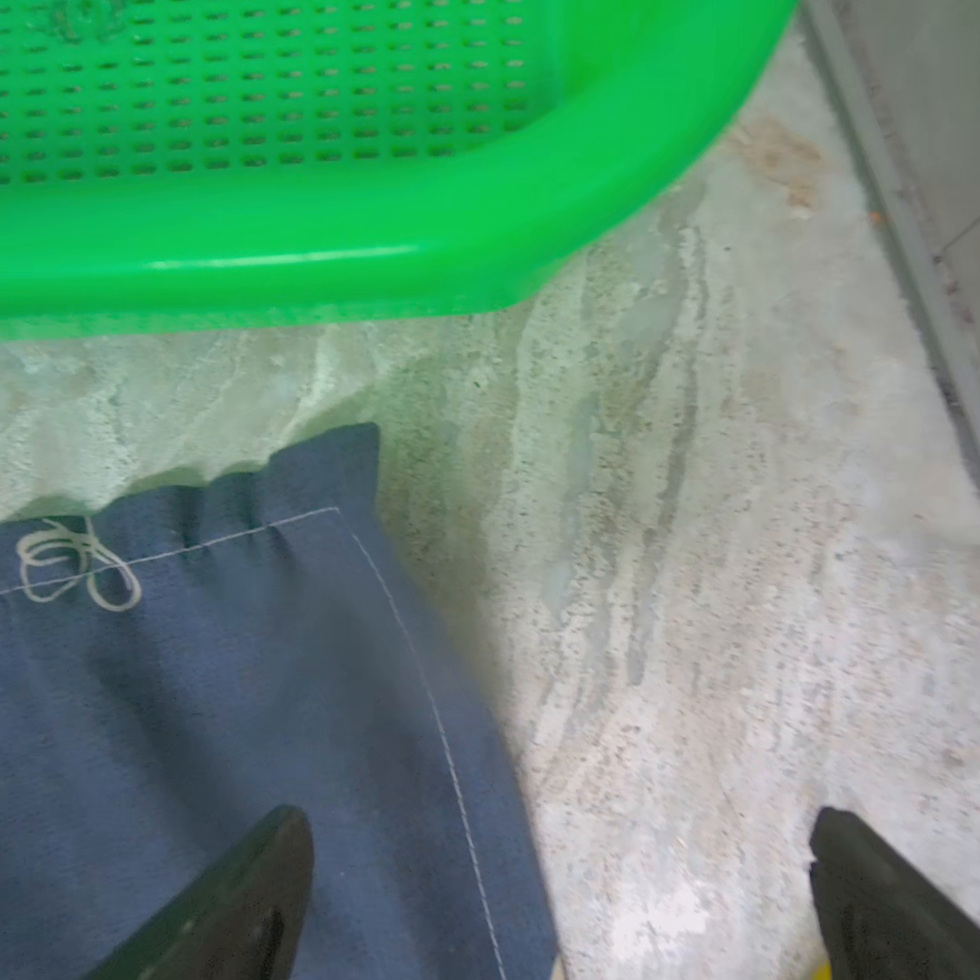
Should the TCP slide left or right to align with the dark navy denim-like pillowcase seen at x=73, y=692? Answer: Left.
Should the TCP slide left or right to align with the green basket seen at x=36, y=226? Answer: Left.
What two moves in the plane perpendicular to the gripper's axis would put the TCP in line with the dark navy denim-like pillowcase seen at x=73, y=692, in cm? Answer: Left: 15.0 centimeters, down: 3.3 centimeters.
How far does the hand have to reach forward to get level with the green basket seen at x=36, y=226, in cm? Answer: 2.1 centimeters.
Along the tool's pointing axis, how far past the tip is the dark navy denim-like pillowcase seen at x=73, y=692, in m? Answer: 0.061 meters.
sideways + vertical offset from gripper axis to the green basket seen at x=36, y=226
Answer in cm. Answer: Left: 7.4 centimeters, up: 8.6 centimeters.
